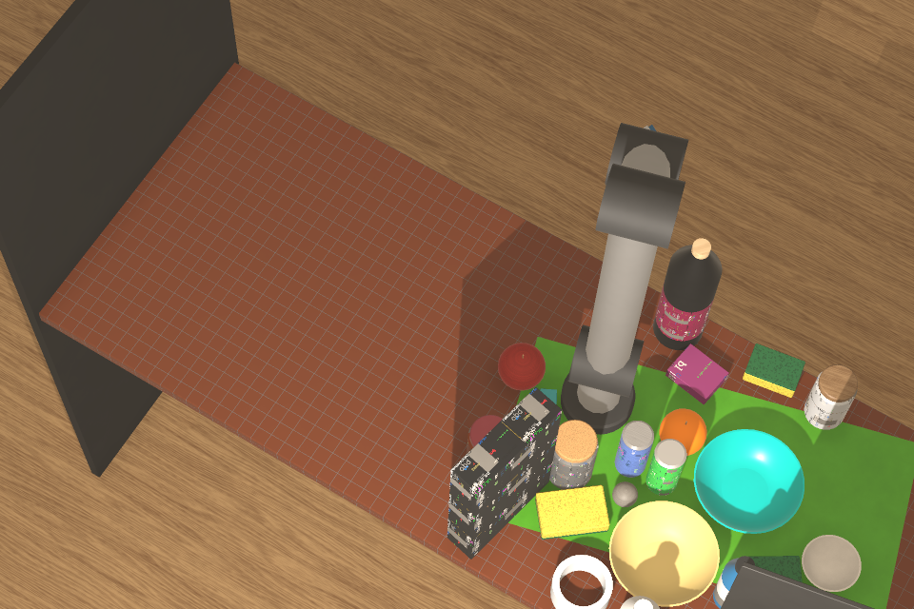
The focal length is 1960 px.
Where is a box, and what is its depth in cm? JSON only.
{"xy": [697, 374], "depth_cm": 338.3}
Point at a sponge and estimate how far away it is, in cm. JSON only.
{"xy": [773, 370], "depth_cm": 338.1}
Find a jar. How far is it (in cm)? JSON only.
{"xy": [574, 455], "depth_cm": 319.1}
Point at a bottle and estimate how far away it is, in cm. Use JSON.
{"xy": [687, 295], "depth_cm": 323.8}
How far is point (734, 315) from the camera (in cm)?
434.3
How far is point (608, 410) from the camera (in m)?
3.339
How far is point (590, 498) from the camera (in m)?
3.279
